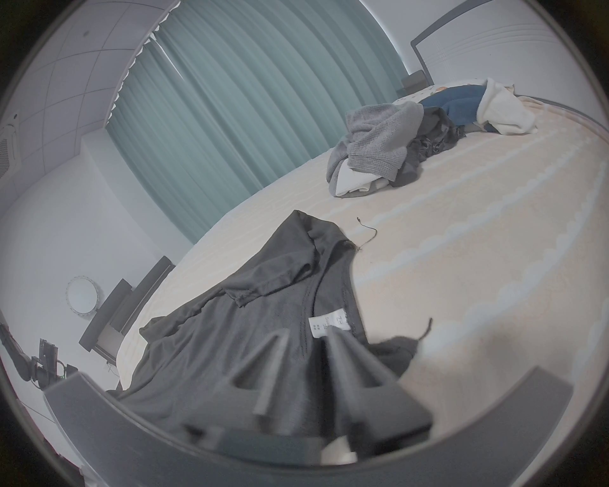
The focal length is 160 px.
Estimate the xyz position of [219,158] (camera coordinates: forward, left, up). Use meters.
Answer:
(1.477, 0.875, 0.893)

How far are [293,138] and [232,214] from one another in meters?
0.852

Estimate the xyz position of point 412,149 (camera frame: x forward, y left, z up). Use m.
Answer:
(0.238, -0.196, 0.171)

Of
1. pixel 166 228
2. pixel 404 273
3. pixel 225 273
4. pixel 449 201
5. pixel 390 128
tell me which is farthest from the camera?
pixel 166 228

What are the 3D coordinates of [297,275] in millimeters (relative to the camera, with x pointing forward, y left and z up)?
(187, 7, -37)

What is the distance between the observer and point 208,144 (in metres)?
1.390

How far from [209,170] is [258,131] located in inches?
28.76

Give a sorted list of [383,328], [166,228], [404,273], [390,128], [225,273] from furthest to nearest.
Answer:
[166,228]
[225,273]
[390,128]
[404,273]
[383,328]

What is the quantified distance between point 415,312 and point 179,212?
269.8 centimetres

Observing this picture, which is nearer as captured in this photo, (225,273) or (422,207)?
(422,207)

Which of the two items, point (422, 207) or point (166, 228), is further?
point (166, 228)

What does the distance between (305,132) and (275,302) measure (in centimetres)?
148.4

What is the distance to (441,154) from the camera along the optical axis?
0.749 feet

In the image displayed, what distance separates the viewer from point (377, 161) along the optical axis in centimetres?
21.2

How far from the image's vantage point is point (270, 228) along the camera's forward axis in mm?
399

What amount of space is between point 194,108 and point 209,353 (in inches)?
79.66

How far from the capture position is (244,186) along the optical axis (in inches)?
65.26

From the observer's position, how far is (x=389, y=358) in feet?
0.282

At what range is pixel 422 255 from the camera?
127mm

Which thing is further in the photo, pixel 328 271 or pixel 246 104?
pixel 246 104

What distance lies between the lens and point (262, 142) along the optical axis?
1.346m

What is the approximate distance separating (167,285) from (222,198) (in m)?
1.361

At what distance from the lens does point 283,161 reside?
56.76 inches
